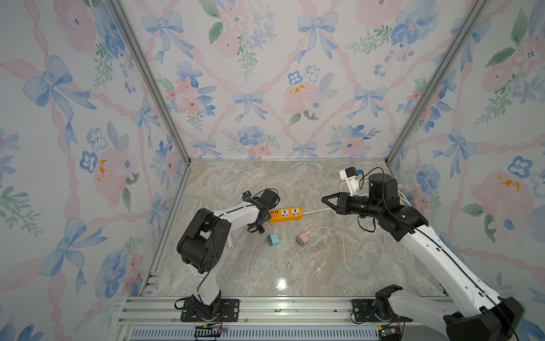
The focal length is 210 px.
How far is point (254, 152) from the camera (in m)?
1.233
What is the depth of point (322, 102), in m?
0.996
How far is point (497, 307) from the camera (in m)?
0.386
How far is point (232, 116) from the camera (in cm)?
105.0
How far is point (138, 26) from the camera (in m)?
0.761
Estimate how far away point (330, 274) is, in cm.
84.3
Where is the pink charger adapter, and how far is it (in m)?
(301, 239), 0.903 m
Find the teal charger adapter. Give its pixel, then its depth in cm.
(273, 239), 90.6 cm
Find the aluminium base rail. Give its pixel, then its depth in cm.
(172, 318), 73.6 cm
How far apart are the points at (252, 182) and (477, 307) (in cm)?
91.8
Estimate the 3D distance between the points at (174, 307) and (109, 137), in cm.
61.5
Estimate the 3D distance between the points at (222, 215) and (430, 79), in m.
1.017
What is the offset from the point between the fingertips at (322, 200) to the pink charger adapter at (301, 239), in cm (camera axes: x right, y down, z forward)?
-4.9, 18.4, 18.3
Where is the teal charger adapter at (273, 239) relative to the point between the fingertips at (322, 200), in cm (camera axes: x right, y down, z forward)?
-16.9, 18.4, 18.6
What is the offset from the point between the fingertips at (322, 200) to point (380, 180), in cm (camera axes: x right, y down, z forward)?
11.4, -6.5, -16.6
